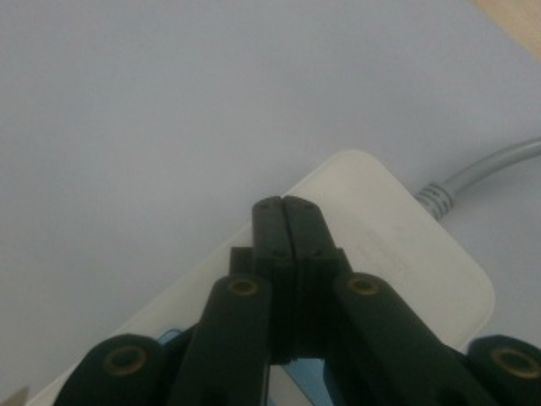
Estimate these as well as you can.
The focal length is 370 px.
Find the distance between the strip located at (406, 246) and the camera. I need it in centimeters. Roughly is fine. 12
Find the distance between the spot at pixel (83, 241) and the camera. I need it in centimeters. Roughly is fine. 14
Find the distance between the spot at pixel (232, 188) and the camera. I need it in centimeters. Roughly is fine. 15
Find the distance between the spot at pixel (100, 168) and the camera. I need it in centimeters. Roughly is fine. 15
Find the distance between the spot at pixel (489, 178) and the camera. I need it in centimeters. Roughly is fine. 16
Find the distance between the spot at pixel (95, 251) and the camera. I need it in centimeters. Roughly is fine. 14
